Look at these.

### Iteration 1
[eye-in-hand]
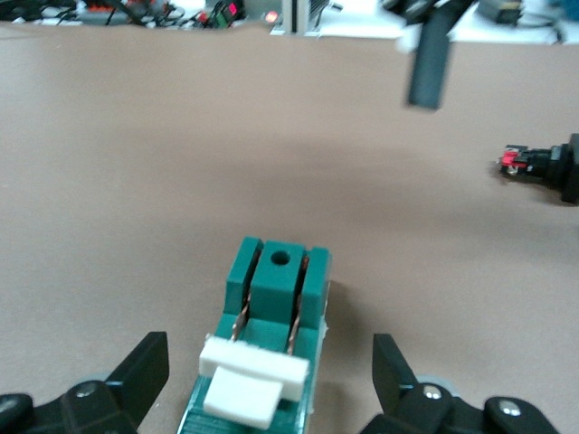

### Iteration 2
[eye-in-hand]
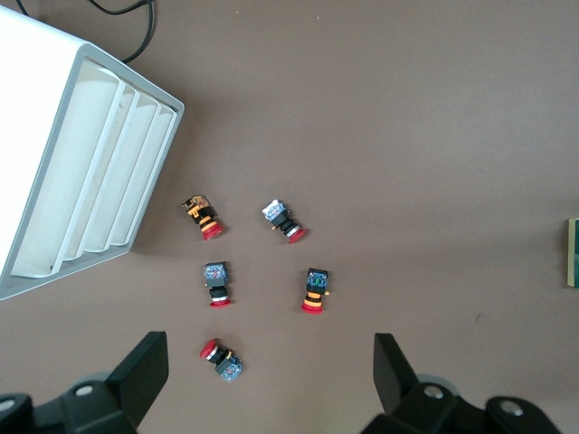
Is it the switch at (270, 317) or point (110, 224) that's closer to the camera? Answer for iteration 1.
The switch at (270, 317)

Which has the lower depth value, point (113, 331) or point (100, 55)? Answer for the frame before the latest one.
Point (113, 331)

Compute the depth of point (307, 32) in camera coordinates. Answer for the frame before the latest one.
58.1 centimetres

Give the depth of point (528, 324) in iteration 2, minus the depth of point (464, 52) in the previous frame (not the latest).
11.1 centimetres

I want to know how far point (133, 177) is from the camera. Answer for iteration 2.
54.8 centimetres

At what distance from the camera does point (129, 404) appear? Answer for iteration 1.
11.7 centimetres

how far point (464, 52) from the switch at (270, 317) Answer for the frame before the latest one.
54.6 centimetres

